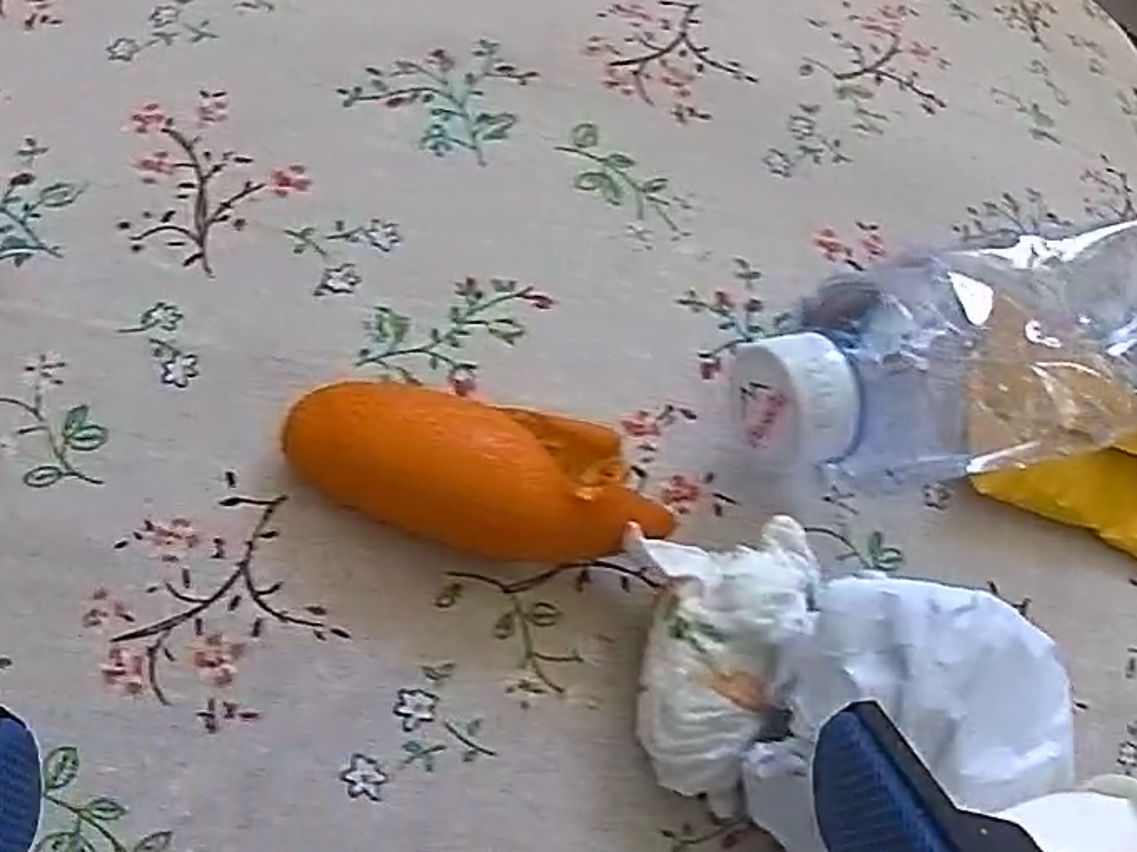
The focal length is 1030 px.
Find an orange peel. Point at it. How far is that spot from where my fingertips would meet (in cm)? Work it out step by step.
Where the fingertips would meet: at (429, 712), depth ≈ 13.1 cm
Orange peel: at (459, 465), depth ≈ 21.5 cm
Ahead = object depth - fingertip depth = 21.5 - 13.1 = 8.4 cm
Right of the fingertips ≈ 0.6 cm
Down from the fingertips ≈ -3.0 cm
Distance = √(ahead² + right² + down²) = √(8.4² + 0.6² + (-3.0)²) = 8.9 cm
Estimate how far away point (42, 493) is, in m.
0.22
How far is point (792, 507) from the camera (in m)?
0.25
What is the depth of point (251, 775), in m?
0.20
